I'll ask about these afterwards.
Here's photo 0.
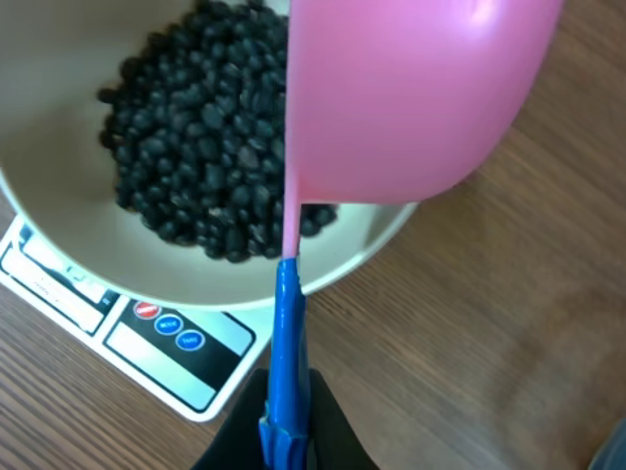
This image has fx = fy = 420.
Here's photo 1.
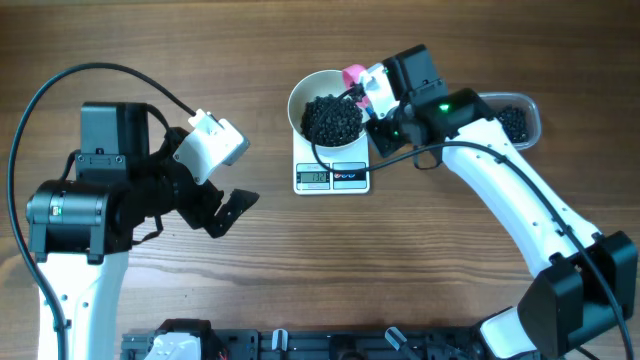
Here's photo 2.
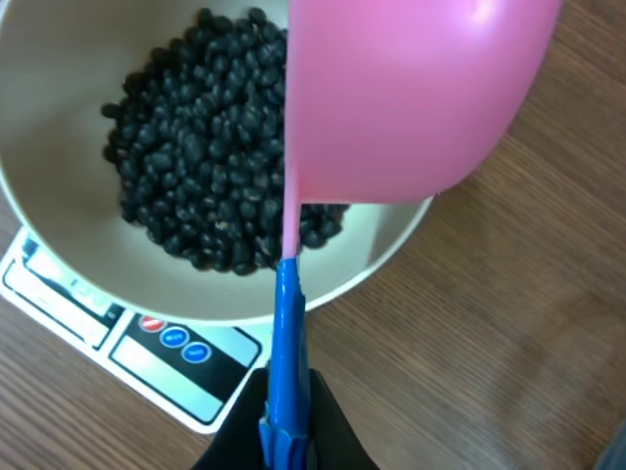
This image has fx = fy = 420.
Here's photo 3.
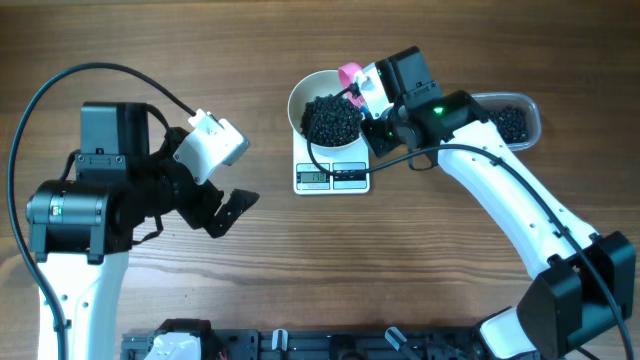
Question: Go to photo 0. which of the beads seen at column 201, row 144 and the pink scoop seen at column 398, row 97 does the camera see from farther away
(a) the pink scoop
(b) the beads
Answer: (b)

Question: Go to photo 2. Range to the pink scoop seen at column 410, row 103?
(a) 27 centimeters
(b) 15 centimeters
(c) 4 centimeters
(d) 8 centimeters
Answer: (d)

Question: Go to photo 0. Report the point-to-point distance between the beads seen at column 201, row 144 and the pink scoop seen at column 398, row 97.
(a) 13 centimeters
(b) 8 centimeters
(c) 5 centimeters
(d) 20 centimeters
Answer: (a)

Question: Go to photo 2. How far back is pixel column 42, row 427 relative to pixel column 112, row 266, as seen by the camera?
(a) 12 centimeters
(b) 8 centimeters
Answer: (b)

